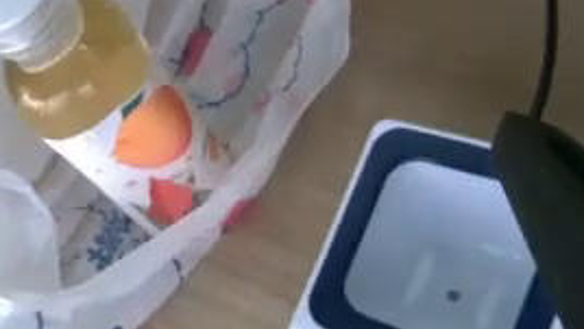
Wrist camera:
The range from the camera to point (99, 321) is 0.352 metres.
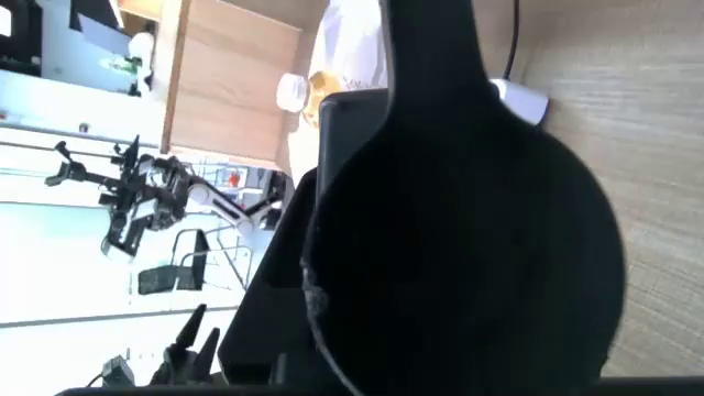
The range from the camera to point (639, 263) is 0.261 metres.
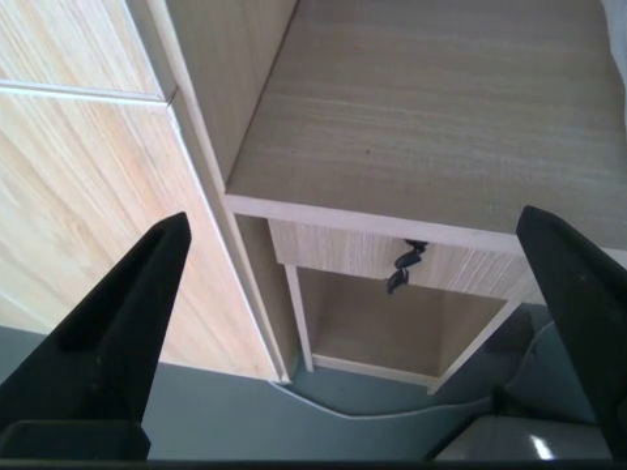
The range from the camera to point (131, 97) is 0.274 metres.
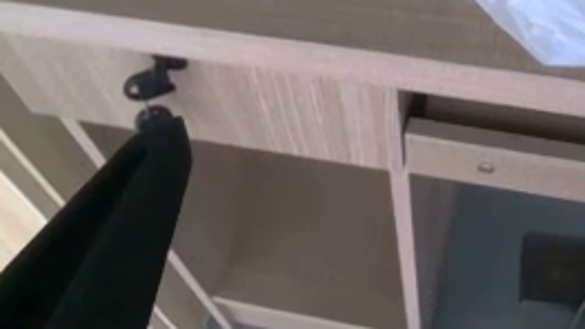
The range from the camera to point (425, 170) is 0.495 metres.
